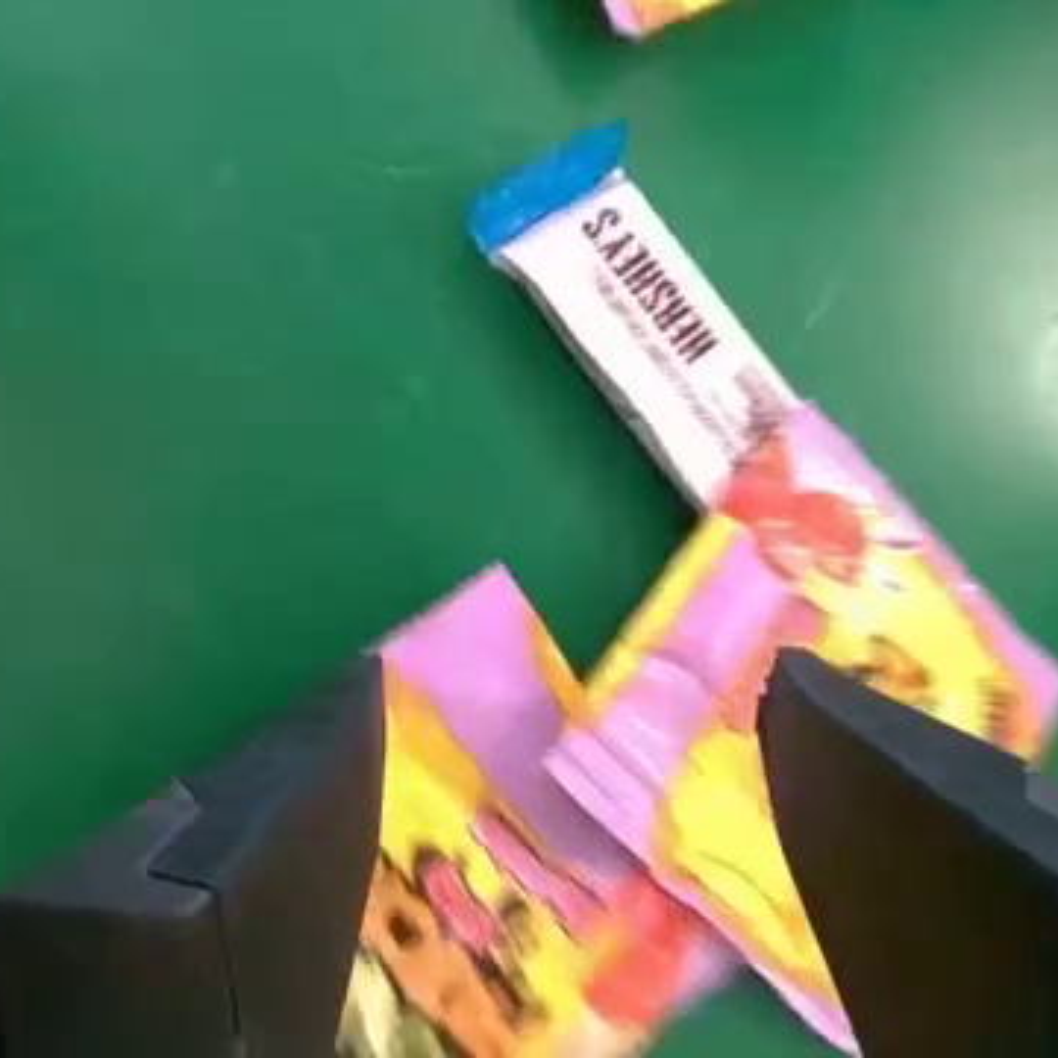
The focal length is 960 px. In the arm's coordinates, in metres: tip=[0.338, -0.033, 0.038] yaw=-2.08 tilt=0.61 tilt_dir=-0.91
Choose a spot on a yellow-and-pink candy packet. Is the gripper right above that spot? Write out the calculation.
Yellow-and-pink candy packet: pixel (812, 568)
Where the gripper would land: (499, 697)
Error right in the image: about 0.054 m
Error up in the image: about 0.021 m
Image right, in the arm's axes = (cos(yaw), sin(yaw)) = (cos(-2.08), sin(-2.08)) = (-0.487, -0.873)
Image up, in the arm's axes = (-sin(yaw), cos(yaw)) = (0.873, -0.487)
Move = error right * image right + error up * image up = 0.054 * (-0.487, -0.873) + 0.021 * (0.873, -0.487) = (-0.008, -0.057) m
New position = tip + move = (0.338, -0.033) + (-0.008, -0.057) = (0.330, -0.090) m
Distance to move = sqrt((-0.008)^2 + (-0.057)^2) = 0.058 m
Lined up (within 0.02 m)? 0.058 >= 0.02, so no
